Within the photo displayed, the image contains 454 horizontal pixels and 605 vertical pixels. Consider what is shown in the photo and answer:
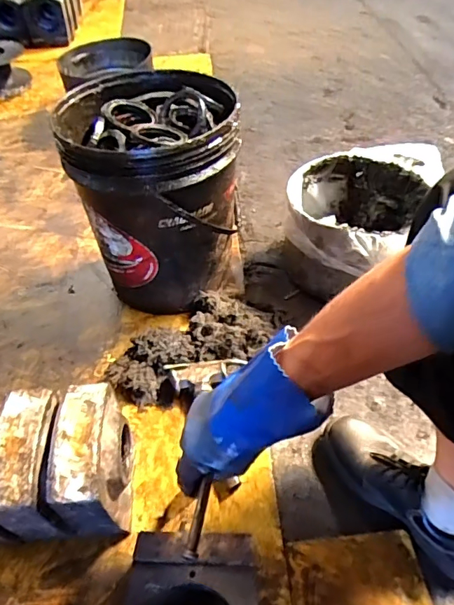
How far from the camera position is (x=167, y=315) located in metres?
0.961

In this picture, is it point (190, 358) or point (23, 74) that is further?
point (23, 74)

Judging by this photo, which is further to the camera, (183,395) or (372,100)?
(372,100)

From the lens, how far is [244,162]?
4.636 feet

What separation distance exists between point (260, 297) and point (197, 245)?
0.201 meters

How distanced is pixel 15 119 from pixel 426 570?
5.732ft

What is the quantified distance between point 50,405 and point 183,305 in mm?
388

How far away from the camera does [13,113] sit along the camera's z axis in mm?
1663

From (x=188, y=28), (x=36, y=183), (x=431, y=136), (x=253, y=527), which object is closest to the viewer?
(x=253, y=527)

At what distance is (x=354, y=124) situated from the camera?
5.284 feet

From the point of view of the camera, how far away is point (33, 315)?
982 millimetres

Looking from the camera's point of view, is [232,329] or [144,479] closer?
[144,479]

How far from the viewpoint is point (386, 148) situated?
1035 mm

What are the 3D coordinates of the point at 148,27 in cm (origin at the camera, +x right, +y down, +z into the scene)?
(-42.8, -149.3, 252.6)

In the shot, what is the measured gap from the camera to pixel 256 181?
135.8 cm

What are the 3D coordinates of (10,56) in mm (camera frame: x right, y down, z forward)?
(-888, -1011, 1911)

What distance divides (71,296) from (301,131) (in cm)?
100.3

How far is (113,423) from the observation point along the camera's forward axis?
622mm

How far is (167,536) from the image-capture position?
599 millimetres

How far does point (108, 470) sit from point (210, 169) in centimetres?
47.8

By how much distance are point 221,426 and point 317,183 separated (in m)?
0.725

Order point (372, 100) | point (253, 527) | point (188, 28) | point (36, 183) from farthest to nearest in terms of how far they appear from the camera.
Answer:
point (188, 28) > point (372, 100) > point (36, 183) > point (253, 527)

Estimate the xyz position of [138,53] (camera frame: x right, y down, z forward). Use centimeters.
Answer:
(-31.7, -88.9, 166.2)
